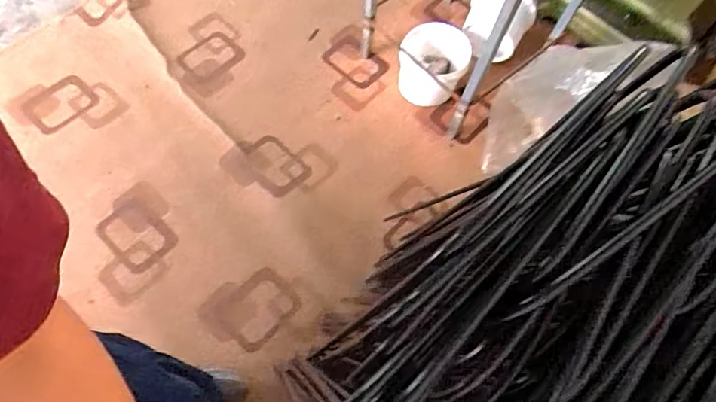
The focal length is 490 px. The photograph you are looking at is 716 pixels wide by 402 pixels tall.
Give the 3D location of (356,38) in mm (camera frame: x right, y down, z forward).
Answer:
(-3, -435, 1307)

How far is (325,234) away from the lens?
3.868 feet

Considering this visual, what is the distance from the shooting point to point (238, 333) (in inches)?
43.70

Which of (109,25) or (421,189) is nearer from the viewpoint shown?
(421,189)

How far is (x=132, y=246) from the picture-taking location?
1.187 metres

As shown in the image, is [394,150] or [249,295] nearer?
[249,295]

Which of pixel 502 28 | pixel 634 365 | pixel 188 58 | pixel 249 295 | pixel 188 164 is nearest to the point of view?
pixel 634 365

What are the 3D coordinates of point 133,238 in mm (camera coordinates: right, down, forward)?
(-547, 91, 1196)

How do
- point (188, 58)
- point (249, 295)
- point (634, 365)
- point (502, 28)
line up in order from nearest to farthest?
point (634, 365)
point (502, 28)
point (249, 295)
point (188, 58)

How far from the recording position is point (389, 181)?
4.149 ft

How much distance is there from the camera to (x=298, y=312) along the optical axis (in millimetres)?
1130

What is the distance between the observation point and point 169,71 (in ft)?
4.732

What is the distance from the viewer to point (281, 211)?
3.937 feet

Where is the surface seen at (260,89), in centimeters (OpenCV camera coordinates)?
(-26.9, -30.8, 135.0)

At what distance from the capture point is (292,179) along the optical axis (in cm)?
124.3

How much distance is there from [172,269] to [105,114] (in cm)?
51.0

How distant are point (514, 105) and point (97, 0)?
1.269 metres

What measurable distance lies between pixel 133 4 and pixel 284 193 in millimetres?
827

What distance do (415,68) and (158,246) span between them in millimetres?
761

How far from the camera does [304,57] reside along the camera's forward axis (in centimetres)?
134.0

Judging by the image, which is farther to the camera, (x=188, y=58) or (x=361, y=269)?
(x=188, y=58)

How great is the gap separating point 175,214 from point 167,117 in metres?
0.309

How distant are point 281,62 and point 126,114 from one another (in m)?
0.458
